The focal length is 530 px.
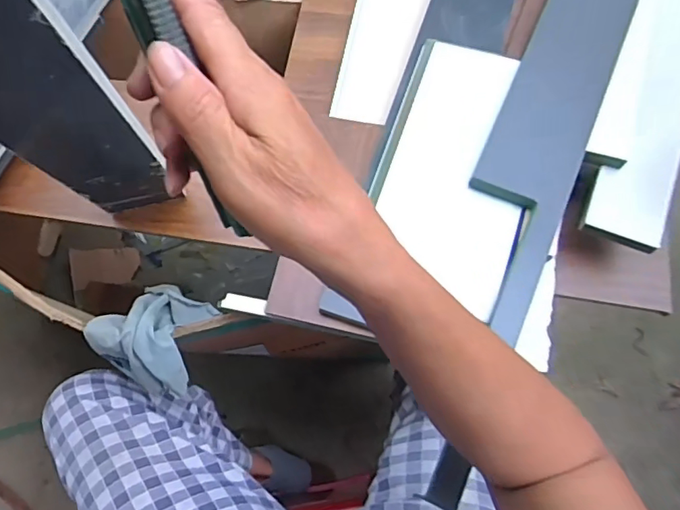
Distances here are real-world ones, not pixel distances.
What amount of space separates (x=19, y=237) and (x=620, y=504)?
1.190 m

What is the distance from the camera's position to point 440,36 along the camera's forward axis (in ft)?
2.060

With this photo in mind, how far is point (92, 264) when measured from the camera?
1.139m

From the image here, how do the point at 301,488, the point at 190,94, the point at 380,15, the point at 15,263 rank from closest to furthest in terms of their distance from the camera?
the point at 190,94 → the point at 380,15 → the point at 301,488 → the point at 15,263

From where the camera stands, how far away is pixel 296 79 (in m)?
0.689

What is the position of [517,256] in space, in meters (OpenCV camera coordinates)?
(0.163, 0.002, 0.510)

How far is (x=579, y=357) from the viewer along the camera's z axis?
1.227 m

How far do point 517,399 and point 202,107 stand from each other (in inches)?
8.78

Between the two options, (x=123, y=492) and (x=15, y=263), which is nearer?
(x=123, y=492)

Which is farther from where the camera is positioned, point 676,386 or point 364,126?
point 676,386

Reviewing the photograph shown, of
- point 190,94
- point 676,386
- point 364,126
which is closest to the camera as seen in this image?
point 190,94

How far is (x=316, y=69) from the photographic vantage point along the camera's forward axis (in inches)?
27.16

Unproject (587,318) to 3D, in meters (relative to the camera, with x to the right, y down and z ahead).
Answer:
(0.550, 0.142, 1.242)

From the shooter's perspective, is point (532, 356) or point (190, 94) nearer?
point (190, 94)

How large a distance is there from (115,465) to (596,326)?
1.066m

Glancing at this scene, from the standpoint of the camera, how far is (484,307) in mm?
502

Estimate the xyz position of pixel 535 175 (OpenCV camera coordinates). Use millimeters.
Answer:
(184, -75, 526)

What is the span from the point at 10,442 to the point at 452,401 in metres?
1.133

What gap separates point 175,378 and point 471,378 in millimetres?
409

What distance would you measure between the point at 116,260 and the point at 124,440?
0.636 metres

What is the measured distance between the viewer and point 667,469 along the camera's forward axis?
1150 millimetres

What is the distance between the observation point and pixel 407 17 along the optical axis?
25.78 inches

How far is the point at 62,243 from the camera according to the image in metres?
1.146
